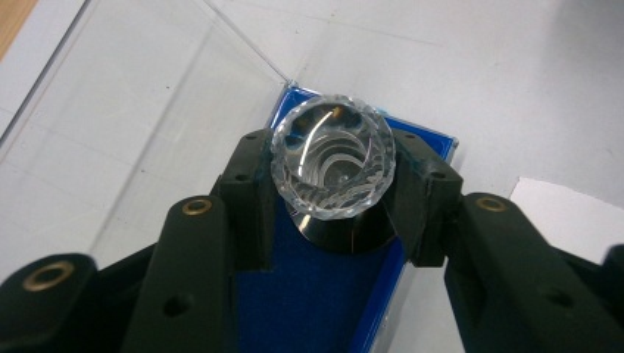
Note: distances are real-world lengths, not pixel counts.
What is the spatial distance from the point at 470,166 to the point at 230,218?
0.389 ft

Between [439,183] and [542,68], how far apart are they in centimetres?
12.3

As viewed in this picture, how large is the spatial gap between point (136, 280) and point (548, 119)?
0.175m

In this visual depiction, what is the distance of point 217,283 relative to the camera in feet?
0.183

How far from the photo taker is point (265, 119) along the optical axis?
17.8 centimetres

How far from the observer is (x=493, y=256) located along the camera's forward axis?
6.1 centimetres

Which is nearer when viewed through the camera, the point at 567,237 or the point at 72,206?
the point at 567,237

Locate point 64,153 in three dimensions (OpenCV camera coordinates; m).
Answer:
(-0.158, -0.015, 0.201)

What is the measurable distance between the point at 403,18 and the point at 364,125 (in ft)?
0.367

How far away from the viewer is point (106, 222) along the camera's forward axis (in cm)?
18.3

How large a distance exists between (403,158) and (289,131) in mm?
35

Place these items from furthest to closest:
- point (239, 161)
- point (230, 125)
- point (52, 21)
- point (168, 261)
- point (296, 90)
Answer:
point (52, 21), point (230, 125), point (296, 90), point (239, 161), point (168, 261)

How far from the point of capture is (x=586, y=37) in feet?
0.501

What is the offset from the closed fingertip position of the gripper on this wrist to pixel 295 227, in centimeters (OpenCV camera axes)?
(-1.3, 2.8, 3.8)

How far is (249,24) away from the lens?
0.637ft

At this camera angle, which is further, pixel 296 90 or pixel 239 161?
pixel 296 90

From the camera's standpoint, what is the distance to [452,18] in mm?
169

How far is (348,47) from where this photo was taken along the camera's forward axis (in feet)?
0.581

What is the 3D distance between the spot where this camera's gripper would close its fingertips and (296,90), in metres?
0.064

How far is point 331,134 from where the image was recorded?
97mm

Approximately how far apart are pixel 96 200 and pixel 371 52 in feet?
0.593

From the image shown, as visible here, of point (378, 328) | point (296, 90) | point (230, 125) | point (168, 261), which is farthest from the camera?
point (230, 125)

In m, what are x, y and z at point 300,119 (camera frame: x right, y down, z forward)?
(-0.004, -0.017, 0.097)

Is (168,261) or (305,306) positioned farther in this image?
(305,306)

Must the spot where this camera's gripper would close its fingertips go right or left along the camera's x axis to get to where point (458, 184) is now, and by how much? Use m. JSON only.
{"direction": "right", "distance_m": 0.031}

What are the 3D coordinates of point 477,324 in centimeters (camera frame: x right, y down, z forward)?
(3.5, 3.1, 6.7)

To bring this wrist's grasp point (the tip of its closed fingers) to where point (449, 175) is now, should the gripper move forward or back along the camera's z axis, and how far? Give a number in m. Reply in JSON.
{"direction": "back", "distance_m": 0.028}
